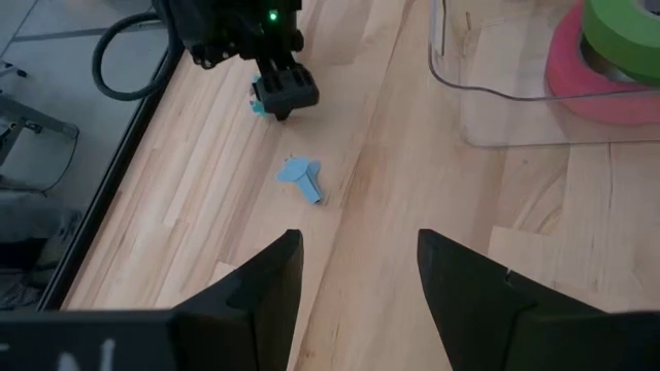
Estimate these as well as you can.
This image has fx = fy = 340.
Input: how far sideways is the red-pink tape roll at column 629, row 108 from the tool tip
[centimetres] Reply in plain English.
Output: Lining my fingers up with the red-pink tape roll at column 629, row 108 takes a sideways move of 20.1 cm right.
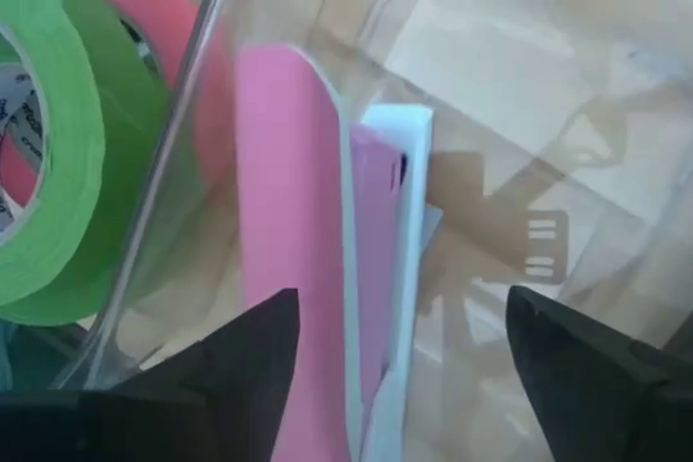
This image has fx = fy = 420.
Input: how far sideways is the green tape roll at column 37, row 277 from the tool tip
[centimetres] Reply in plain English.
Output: Lining my fingers up with the green tape roll at column 37, row 277 takes a sideways move of 11.8 cm left.
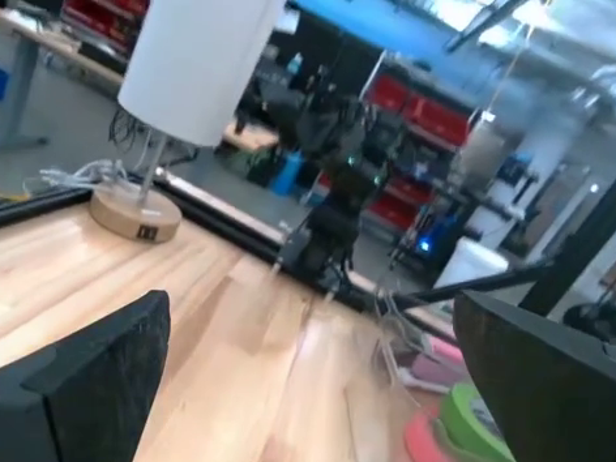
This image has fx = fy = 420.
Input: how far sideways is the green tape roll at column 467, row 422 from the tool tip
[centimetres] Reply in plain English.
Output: Lining my fingers up with the green tape roll at column 467, row 422 takes a sideways move of 19.4 cm right.
